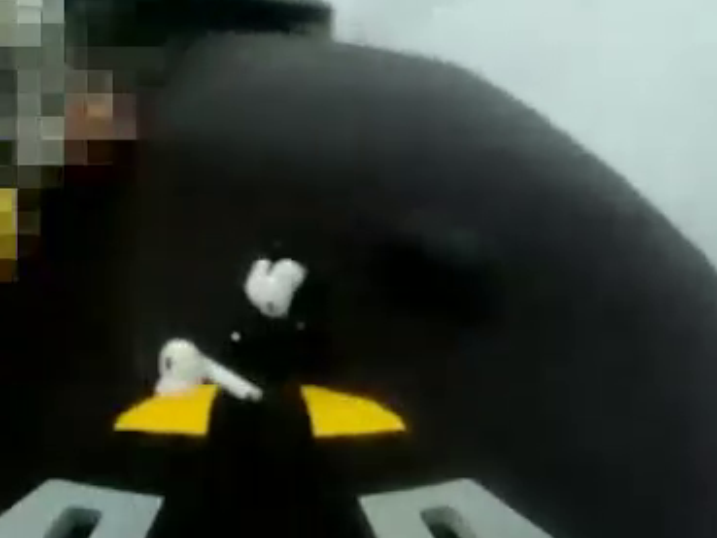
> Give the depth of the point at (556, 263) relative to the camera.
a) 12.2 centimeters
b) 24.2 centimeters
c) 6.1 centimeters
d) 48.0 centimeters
b) 24.2 centimeters
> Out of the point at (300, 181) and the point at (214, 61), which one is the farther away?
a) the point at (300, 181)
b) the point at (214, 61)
b) the point at (214, 61)
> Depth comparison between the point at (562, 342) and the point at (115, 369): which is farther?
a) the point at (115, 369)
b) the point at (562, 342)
b) the point at (562, 342)
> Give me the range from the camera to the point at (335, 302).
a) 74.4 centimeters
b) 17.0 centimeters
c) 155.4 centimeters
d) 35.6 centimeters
b) 17.0 centimeters
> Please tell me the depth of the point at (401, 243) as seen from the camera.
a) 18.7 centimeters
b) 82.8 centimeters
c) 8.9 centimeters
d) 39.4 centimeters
a) 18.7 centimeters
